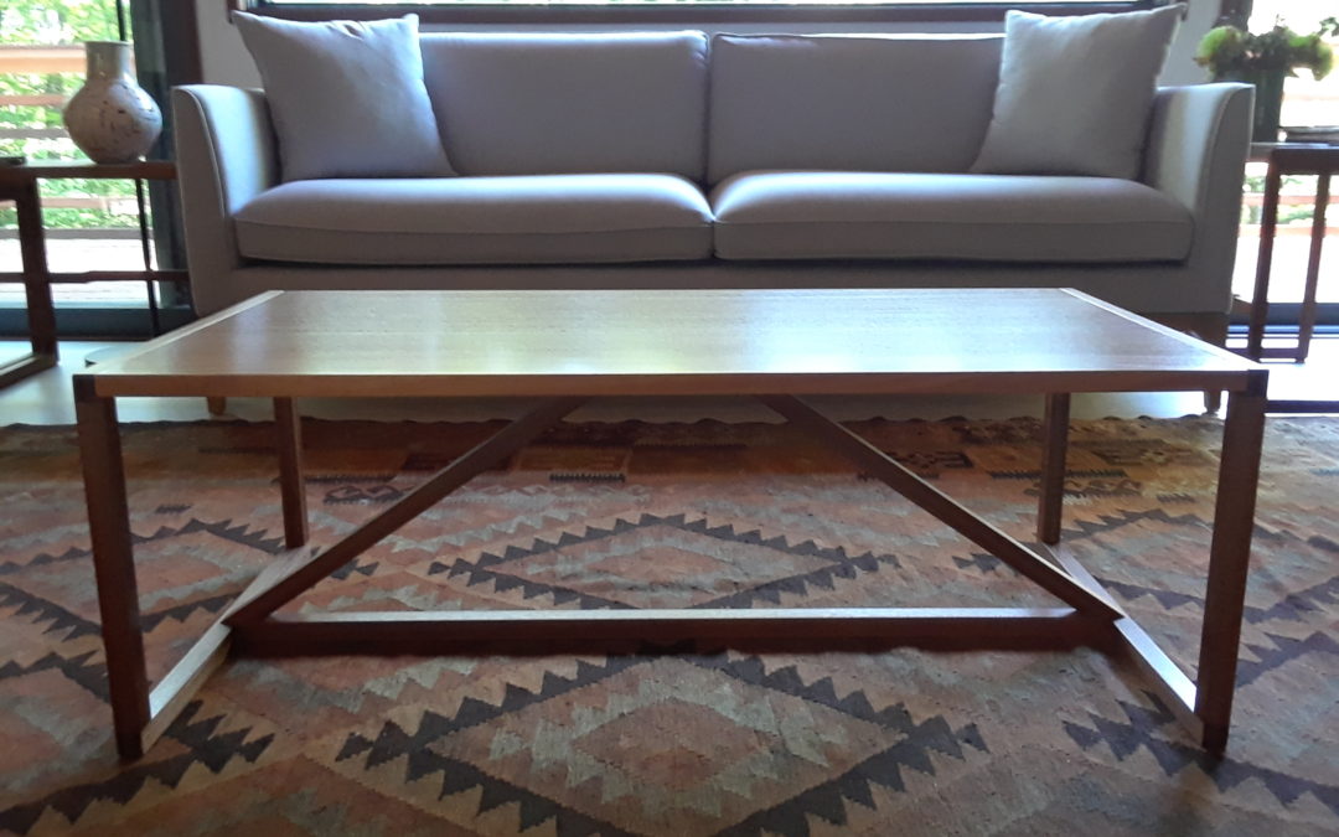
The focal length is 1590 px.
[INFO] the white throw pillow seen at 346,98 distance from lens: 296.6 centimetres
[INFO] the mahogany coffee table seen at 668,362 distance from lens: 173.1 centimetres
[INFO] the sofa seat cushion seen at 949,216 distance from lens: 263.4 centimetres
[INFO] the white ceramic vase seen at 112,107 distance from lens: 300.0 centimetres
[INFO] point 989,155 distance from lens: 306.0 centimetres
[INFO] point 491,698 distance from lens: 184.1 centimetres
